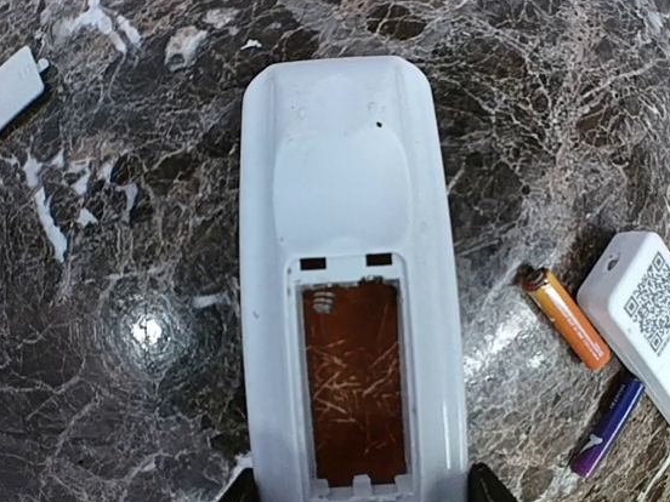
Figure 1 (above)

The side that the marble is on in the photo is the right.
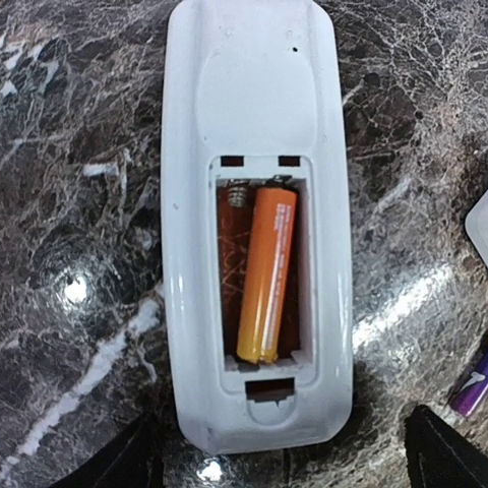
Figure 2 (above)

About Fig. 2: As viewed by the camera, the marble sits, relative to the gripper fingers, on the right.
